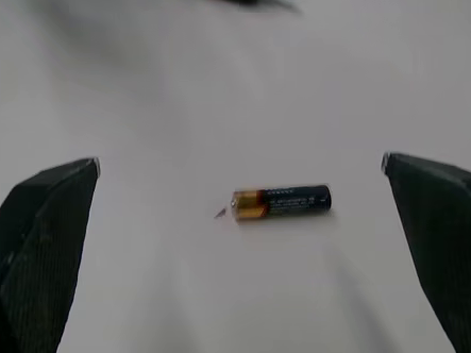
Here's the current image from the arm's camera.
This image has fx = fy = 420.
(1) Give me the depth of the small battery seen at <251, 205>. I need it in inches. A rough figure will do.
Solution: About 8 inches.
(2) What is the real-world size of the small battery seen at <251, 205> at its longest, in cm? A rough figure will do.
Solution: around 5 centimeters
